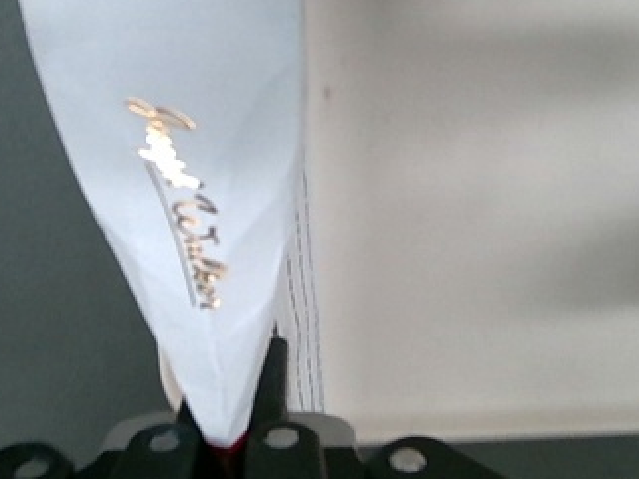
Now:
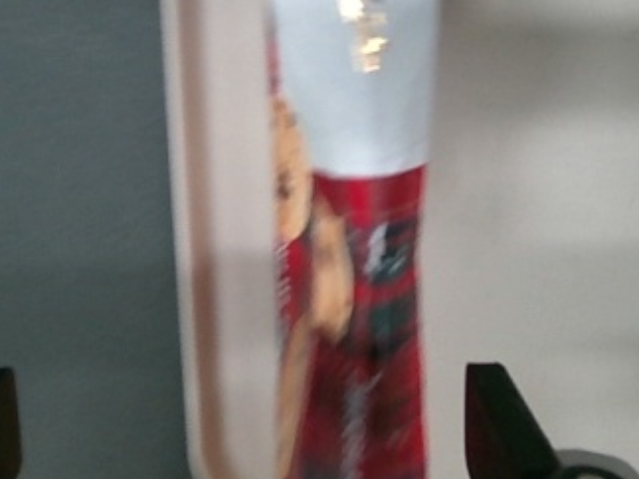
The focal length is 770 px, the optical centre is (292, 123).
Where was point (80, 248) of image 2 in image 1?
[56, 190]
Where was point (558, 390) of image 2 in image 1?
[487, 295]
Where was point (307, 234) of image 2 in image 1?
moved
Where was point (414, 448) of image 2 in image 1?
moved
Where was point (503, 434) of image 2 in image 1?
on the gripper
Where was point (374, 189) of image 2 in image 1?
moved
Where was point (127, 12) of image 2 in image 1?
out of view
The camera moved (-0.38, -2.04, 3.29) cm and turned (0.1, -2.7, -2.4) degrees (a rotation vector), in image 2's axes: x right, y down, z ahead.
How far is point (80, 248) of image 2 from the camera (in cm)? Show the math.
Match in image 1: (56, 190)
Lens distortion: small
With the camera's turn undone = (56, 190) rotated by (-0.1, 2.7, 2.4) degrees = (93, 181)
Shift in y = 181 - 248 = -67 px
Pixels from centre = 181 - 123 = 58 px
Depth = (focal length × move down - pixels from centre × move ahead) / shift = (770 × (-2.04) - 58 × 3.29) / (-67) = (-1570.8 - 190.82) / (-67) = -1761.62 / (-67) = 26.3 cm
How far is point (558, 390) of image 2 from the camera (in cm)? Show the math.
Match in image 1: (487, 295)
Lens distortion: small
With the camera's turn undone = (487, 295) rotated by (-0.1, 2.7, 2.4) degrees = (519, 308)
Shift in y = 308 - 390 = -82 px
Pixels from centre = 308 - 123 = 185 px
Depth = (focal length × move down - pixels from centre × move ahead) / shift = (770 × (-2.04) - 185 × 3.29) / (-82) = (-1570.8 - 608.65) / (-82) = -2179.45 / (-82) = 26.6 cm
